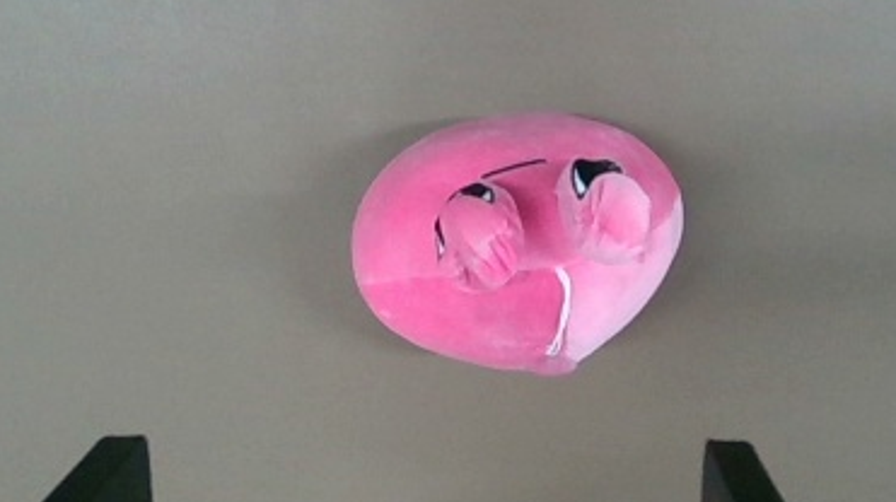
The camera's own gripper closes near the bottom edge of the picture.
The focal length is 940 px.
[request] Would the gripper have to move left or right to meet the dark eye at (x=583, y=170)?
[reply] right
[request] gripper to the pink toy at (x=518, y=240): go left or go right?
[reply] right
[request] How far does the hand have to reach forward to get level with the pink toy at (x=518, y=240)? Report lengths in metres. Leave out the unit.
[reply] 0.291
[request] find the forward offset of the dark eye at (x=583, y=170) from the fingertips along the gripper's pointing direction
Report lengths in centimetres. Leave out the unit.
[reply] 29.1
